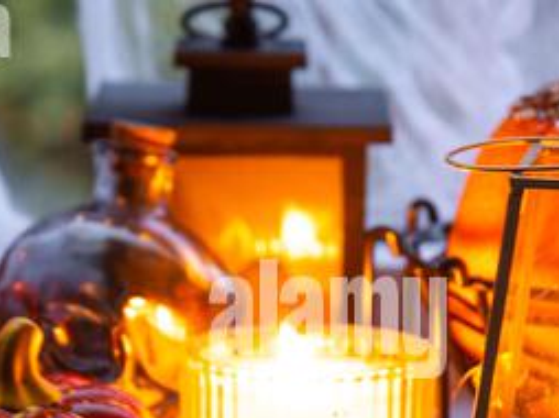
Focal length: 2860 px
sensor-to-glass bottle distance	1.2 m.
